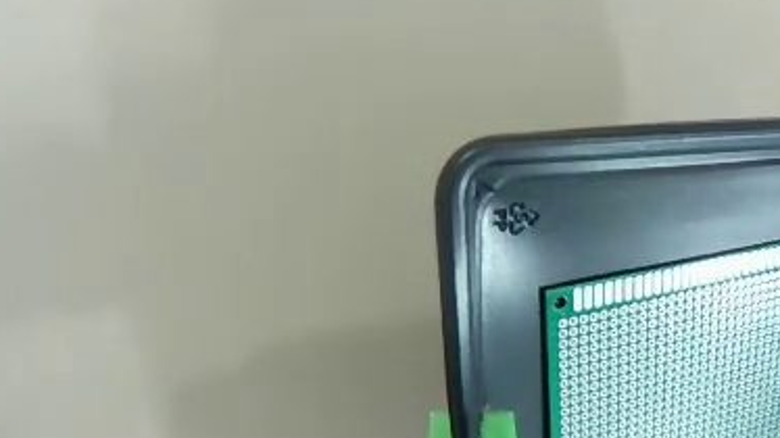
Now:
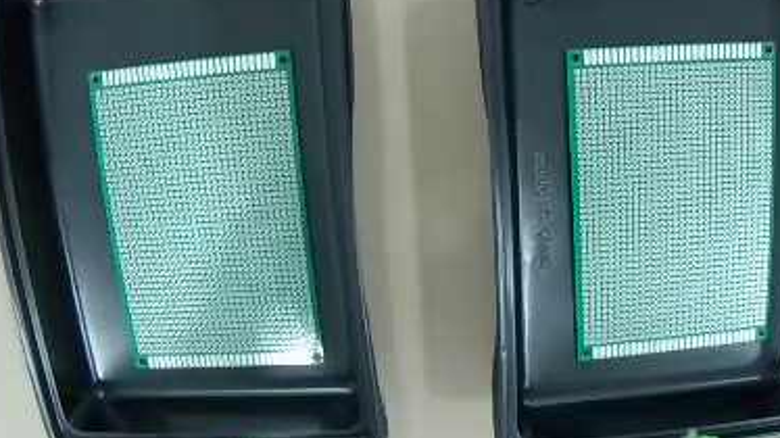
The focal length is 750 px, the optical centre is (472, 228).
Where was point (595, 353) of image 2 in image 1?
out of view
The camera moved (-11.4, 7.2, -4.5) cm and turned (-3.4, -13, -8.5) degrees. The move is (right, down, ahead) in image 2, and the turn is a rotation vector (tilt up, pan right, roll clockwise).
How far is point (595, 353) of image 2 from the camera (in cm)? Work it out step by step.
Match in image 1: out of view, so can't triangulate
Depth by eye ~ 28.8 cm
